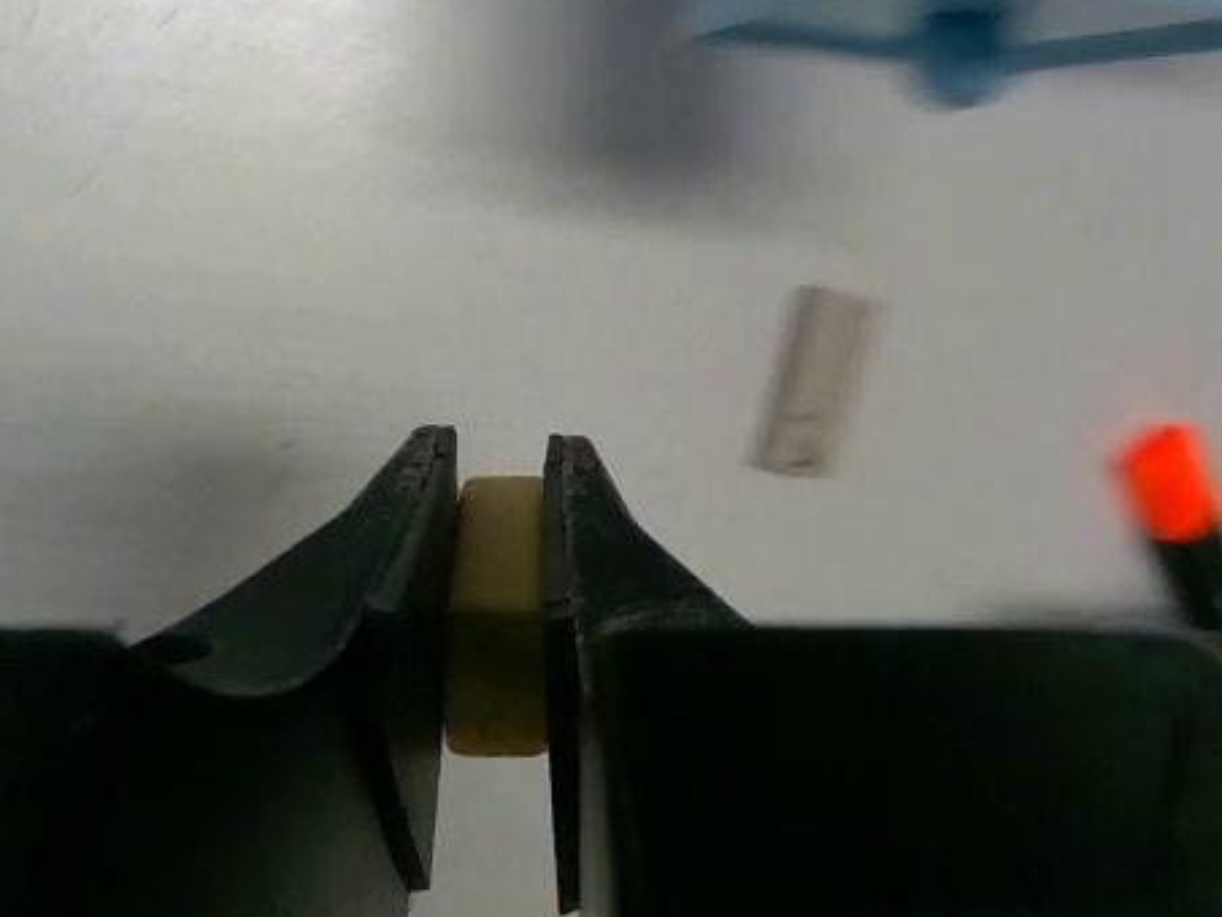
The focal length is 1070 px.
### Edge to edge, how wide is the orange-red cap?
About 3.0 cm

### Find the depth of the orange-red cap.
About 36.7 cm

